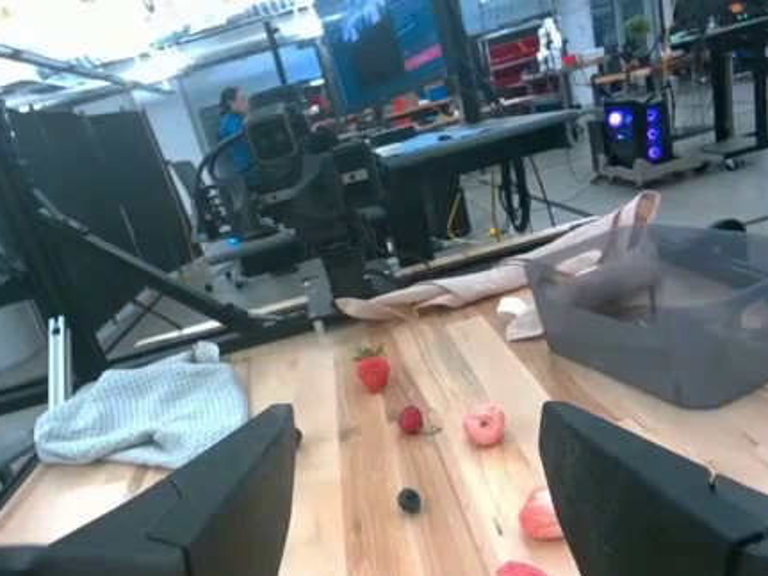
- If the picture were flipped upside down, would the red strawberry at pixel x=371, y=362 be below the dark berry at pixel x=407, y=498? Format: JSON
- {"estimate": "yes"}
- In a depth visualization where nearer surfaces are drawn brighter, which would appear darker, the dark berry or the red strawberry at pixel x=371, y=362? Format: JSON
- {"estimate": "the red strawberry"}
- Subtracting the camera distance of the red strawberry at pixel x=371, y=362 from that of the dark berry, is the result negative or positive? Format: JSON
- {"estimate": "negative"}
